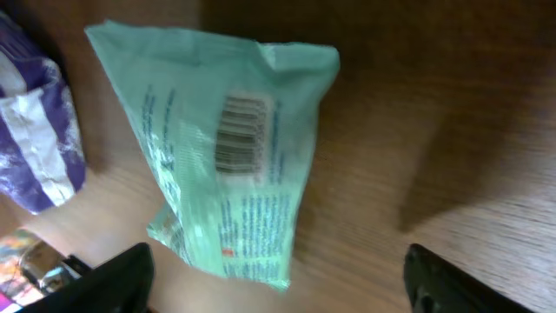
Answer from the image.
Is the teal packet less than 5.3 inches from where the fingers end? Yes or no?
yes
